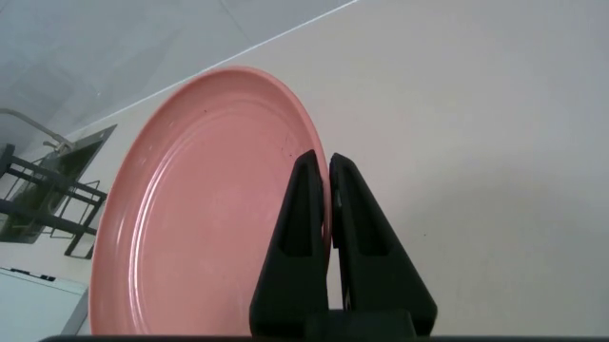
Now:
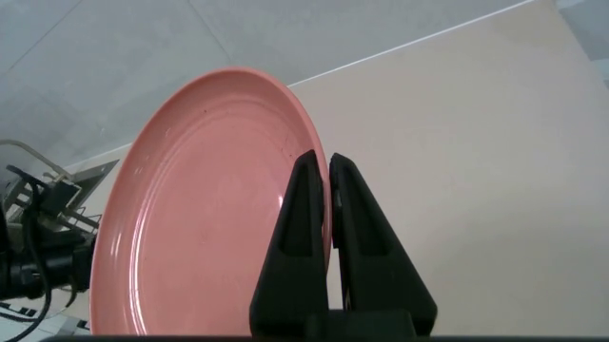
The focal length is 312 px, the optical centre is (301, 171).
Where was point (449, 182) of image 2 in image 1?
[476, 128]
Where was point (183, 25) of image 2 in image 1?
out of view
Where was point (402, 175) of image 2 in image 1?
[419, 123]
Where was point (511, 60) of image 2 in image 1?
out of view
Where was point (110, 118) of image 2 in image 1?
[104, 81]
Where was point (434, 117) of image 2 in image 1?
[456, 55]
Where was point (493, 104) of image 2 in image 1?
[529, 34]
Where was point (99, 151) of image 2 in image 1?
[98, 117]
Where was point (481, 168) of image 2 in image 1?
[515, 110]
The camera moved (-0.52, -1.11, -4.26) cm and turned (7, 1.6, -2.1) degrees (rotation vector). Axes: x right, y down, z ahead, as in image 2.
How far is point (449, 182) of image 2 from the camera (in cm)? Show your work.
In image 1: (476, 128)
Lens distortion: small
Without the rotation = (476, 128) rotated by (-7, -1.6, 2.1) degrees = (464, 173)
Shift in x = 464 - 449 = 15 px
Pixels from centre = 464 - 301 = 163 px
Depth = (focal length * move right - pixels from centre * move ahead) / shift = (312 * (-0.52) - 163 * (-4.26)) / 15 = (-162.24 - (-694.38)) / 15 = 532.14 / 15 = 35.5 cm
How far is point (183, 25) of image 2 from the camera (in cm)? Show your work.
In image 1: out of view, so can't triangulate
Estimated depth: about 69.7 cm
